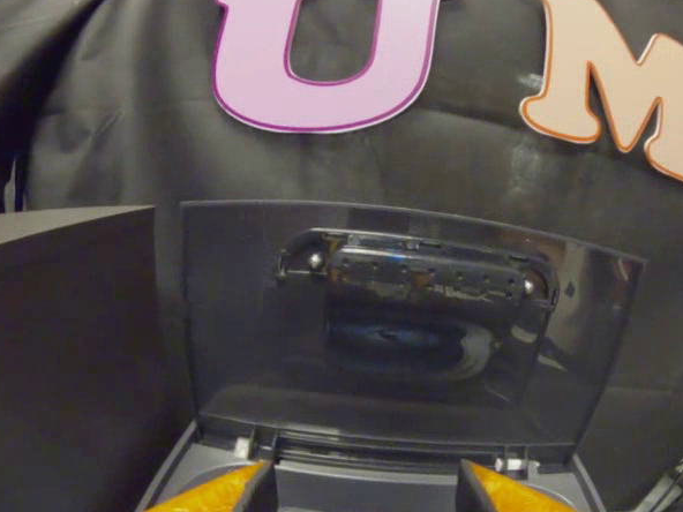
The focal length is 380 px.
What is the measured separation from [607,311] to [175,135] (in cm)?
52.0

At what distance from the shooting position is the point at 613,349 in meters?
0.231

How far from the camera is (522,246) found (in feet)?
0.745

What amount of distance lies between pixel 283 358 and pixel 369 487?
13.9 centimetres

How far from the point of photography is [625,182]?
0.365 metres

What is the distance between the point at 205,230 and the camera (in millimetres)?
253

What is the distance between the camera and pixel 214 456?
26.0 cm

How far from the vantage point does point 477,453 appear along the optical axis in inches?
10.23

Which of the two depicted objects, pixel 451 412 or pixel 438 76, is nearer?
pixel 451 412

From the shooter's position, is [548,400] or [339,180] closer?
[548,400]

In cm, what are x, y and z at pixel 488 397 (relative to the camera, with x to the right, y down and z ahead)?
(11.2, 12.1, 25.2)

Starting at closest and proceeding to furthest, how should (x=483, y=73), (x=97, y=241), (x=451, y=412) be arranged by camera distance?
(x=97, y=241) < (x=451, y=412) < (x=483, y=73)

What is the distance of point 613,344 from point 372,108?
1.138 feet

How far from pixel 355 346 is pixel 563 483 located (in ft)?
0.770

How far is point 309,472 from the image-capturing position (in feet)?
0.825

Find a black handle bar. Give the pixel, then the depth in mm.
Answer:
(420,275), 228 mm

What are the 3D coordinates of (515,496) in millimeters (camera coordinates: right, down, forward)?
(57, 89, 90)

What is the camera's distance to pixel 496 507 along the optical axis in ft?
0.279
